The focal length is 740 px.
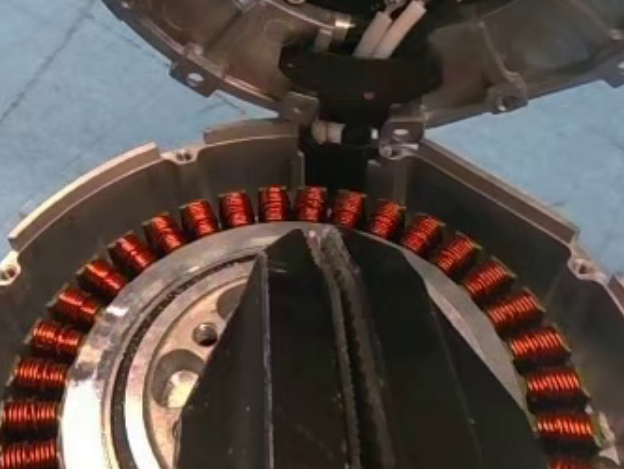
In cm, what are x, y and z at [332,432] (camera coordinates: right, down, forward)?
(0.2, 1.7, 6.5)

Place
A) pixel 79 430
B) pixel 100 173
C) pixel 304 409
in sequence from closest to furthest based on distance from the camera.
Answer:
pixel 304 409 → pixel 79 430 → pixel 100 173

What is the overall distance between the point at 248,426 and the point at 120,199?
60 mm

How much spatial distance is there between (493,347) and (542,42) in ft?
0.146

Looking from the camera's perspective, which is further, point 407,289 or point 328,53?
point 328,53

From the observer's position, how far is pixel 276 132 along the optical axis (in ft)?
0.381

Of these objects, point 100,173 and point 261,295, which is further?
point 100,173

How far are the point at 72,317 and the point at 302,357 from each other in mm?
49

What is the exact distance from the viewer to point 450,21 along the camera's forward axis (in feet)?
0.357

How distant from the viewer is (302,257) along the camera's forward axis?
94 mm

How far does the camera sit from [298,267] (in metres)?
0.092

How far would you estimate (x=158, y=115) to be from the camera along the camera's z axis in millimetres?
178

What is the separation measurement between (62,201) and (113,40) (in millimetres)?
97

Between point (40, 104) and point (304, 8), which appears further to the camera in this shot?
point (40, 104)

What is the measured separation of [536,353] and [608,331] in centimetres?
1.1

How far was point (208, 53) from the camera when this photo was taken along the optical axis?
0.114m

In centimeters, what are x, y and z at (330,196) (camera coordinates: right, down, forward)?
(0.3, -0.6, 11.9)

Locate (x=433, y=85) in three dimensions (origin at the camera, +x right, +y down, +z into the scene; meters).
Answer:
(0.019, -0.023, 0.116)

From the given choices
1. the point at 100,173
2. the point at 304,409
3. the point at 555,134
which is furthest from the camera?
the point at 555,134

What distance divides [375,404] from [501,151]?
118mm

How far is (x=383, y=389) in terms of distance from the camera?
0.068 metres

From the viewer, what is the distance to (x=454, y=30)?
109mm

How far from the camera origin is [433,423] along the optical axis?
6.6cm
